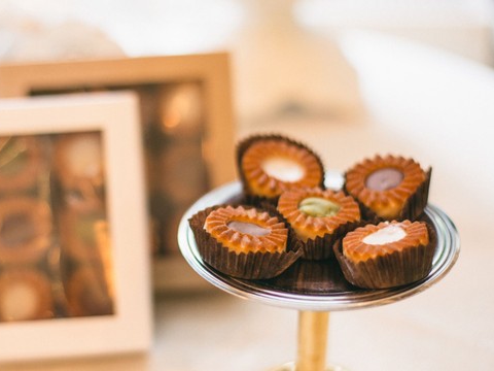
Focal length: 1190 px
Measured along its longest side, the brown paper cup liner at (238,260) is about 0.044 meters.
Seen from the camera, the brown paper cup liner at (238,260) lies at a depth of 0.502 meters.
